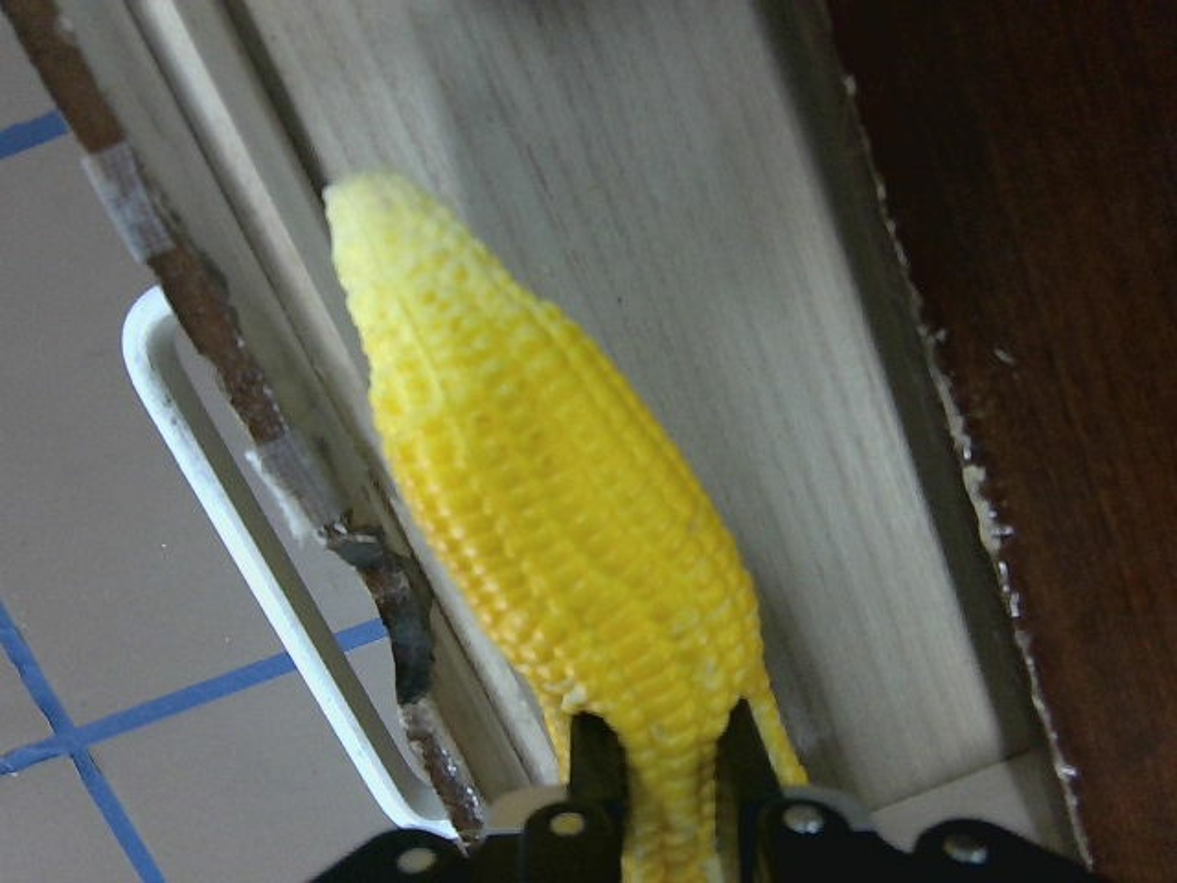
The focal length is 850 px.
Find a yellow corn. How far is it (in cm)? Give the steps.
Position in the image: (591, 552)
Edge pixels: (363, 175), (714, 767)
Size in the image = sqrt((714 - 363)**2 + (767 - 175)**2) = 688 px
Actual size ~ 12.2 cm
Distance from the camera = focal length * actual size / size in the image = 850 * 12.2 / 688 = 15.1 cm
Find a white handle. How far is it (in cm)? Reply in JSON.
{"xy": [381, 755], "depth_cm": 24.1}
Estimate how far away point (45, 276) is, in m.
0.345
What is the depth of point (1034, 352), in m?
0.155
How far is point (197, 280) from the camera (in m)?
0.163
